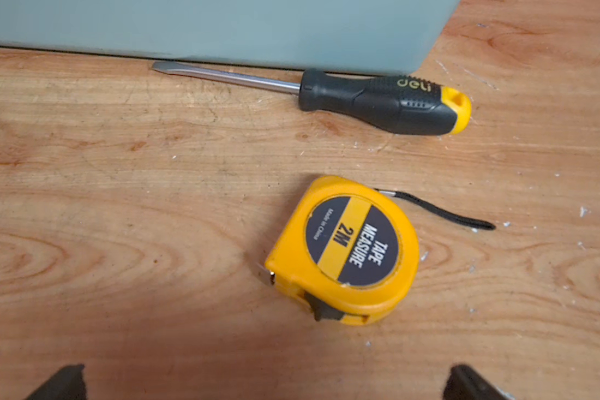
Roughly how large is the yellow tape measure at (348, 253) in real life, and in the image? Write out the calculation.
True size ≈ 6.1 cm
Edge pixels: (313, 313), (384, 195)
Apparent size = sqrt((384 - 313)^2 + (313 - 195)^2) = 138 px
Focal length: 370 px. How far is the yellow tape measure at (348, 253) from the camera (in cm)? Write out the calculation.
Depth = focal length * true size / apparent size = 370 * 6.1 / 138 = 16.4 cm
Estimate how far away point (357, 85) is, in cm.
21.3
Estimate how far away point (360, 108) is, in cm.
21.3
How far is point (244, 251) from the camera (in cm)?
17.7
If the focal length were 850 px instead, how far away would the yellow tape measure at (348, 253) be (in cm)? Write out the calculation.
Depth = focal length * true size / apparent size = 850 * 6.1 / 138 = 37.6 cm
